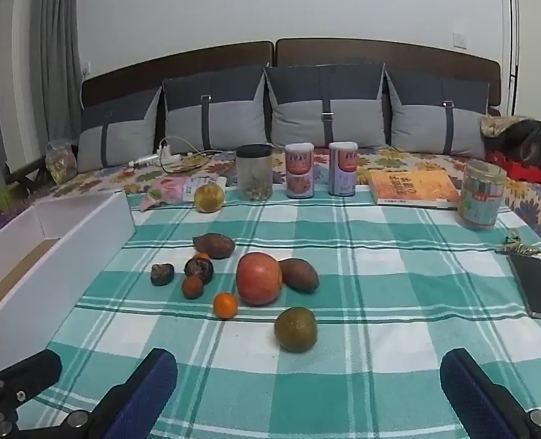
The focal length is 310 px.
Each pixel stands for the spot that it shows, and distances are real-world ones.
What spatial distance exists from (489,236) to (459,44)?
1.508 m

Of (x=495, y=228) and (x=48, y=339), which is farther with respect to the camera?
(x=495, y=228)

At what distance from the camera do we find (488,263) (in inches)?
16.78

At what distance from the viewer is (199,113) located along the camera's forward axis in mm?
1476

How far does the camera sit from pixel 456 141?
130.5cm

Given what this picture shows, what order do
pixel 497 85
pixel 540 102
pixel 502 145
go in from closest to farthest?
pixel 502 145, pixel 497 85, pixel 540 102

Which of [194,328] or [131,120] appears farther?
[131,120]

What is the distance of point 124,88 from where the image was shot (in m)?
1.640

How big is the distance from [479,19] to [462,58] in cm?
36.5

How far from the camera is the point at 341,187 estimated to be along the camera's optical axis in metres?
0.700

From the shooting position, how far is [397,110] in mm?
1393

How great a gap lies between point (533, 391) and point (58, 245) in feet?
2.167

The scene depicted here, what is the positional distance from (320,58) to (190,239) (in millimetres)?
1302

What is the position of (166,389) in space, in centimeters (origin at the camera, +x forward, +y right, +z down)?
(9.5, -3.9, 5.9)

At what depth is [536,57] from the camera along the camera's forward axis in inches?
54.59

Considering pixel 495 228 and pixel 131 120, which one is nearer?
pixel 495 228

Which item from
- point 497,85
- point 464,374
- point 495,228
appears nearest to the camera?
point 464,374

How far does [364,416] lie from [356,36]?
5.720 ft

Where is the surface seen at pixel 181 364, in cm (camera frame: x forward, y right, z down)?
(31.7, -10.5, 16.0)

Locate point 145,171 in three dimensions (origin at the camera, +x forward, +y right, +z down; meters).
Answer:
(1.374, -0.587, -0.235)

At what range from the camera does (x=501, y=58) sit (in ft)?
4.332

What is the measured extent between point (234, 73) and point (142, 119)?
55.5 cm

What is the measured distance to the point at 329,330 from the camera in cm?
34.8
